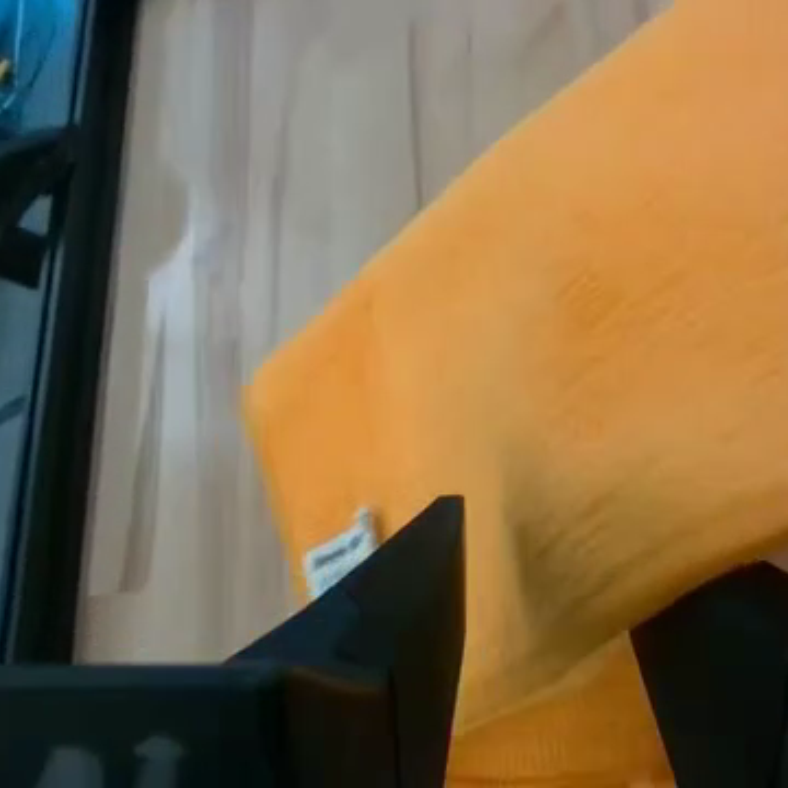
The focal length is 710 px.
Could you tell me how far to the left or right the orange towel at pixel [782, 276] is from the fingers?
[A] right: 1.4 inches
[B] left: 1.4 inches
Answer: [A] right: 1.4 inches
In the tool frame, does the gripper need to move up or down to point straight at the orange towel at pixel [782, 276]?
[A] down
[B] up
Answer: [B] up
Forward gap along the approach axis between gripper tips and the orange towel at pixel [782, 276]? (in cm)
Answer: 0.9 centimeters
